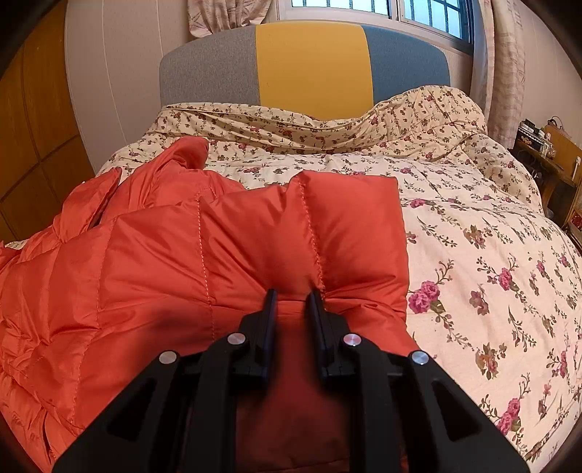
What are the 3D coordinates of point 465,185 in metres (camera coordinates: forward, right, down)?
(0.339, 0.350, -0.115)

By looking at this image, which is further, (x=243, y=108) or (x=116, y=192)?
(x=243, y=108)

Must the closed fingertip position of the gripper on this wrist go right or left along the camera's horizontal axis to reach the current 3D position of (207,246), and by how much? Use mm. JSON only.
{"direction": "left", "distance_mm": 46}

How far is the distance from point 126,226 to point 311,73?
2.369ft

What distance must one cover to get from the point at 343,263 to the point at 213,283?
0.226ft

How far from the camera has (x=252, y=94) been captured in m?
0.605

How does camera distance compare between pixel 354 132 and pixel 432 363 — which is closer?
pixel 432 363

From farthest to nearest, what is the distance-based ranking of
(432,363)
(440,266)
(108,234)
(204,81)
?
(204,81) → (440,266) → (108,234) → (432,363)

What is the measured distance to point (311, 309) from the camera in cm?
10.0

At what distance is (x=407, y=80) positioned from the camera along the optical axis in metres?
0.565

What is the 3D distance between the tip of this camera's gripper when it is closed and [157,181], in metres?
0.144

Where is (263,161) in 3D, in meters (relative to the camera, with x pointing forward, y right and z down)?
(0.401, -0.052, -0.155)

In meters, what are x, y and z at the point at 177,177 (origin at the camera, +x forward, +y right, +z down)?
(0.153, -0.089, -0.051)

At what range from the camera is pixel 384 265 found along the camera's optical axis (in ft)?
0.352

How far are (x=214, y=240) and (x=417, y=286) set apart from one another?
0.135 meters

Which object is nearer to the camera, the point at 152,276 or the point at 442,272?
the point at 152,276

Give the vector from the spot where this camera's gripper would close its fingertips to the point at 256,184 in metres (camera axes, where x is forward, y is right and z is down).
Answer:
(0.201, -0.054, -0.125)

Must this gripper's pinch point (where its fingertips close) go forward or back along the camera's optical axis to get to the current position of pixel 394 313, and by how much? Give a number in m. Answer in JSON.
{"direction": "back", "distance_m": 0.026}

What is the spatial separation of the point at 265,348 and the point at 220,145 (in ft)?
2.378

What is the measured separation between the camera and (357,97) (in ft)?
1.987

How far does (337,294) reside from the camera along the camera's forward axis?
11.2 centimetres

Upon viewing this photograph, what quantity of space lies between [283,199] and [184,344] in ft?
0.298

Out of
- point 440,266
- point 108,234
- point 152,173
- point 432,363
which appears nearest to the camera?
point 432,363

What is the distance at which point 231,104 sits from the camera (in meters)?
0.590

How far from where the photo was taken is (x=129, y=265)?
10.8 cm

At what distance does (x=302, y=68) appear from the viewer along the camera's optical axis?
56.1cm

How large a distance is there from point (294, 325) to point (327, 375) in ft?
0.141
